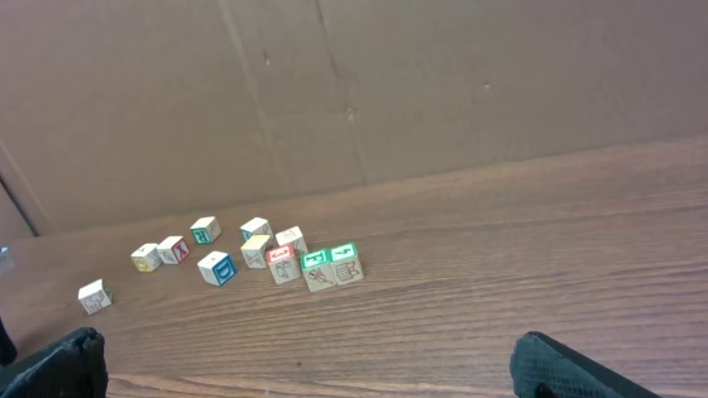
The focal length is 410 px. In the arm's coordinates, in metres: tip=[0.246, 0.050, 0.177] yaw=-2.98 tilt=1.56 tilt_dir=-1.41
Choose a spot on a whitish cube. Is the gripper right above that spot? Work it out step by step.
Whitish cube: at (317, 272)
Going straight down, the gripper lands: below the image
Error right in the image ≈ -0.053 m
Error up in the image ≈ 0.288 m
Image right, in the arm's axes = (cos(yaw), sin(yaw)) = (cos(-2.98), sin(-2.98)) = (-0.987, -0.161)
Image up, in the arm's axes = (-sin(yaw), cos(yaw)) = (0.161, -0.987)
Move = error right * image right + error up * image up = -0.053 * (-0.987, -0.161) + 0.288 * (0.161, -0.987) = (0.099, -0.276) m
Target = tip + move = (0.246, 0.050) + (0.099, -0.276) = (0.345, -0.226) m
Distance to move = sqrt(0.099^2 + (-0.276)^2) = 0.293 m
Lined up (within 0.02 m)? 0.293 >= 0.02, so no
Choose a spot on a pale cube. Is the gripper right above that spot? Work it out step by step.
Pale cube: at (216, 267)
Going straight down, the gripper lands: below the image
Error right in the image ≈ -0.182 m
Error up in the image ≈ 0.349 m
Image right, in the arm's axes = (cos(yaw), sin(yaw)) = (cos(-2.98), sin(-2.98)) = (-0.987, -0.161)
Image up, in the arm's axes = (-sin(yaw), cos(yaw)) = (0.161, -0.987)
Move = error right * image right + error up * image up = -0.182 * (-0.987, -0.161) + 0.349 * (0.161, -0.987) = (0.236, -0.315) m
Target = tip + move = (0.246, 0.050) + (0.236, -0.315) = (0.482, -0.265) m
Distance to move = sqrt(0.236^2 + (-0.315)^2) = 0.394 m
Lined up (within 0.02 m)? 0.394 >= 0.02, so no
